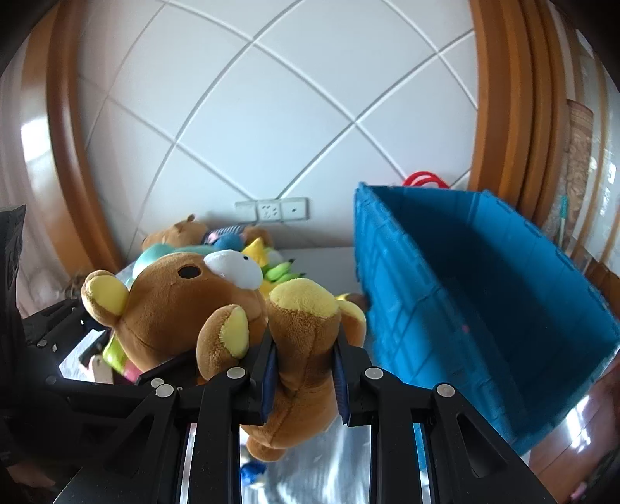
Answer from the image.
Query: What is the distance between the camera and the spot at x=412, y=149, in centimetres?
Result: around 68.6cm
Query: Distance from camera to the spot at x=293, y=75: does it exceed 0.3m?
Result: yes
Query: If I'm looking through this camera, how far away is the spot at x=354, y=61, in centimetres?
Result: around 51.9cm
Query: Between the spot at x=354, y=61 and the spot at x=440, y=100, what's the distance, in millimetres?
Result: around 315mm
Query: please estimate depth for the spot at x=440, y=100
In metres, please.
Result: around 0.566m
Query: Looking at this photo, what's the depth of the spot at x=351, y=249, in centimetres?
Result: around 85.2cm
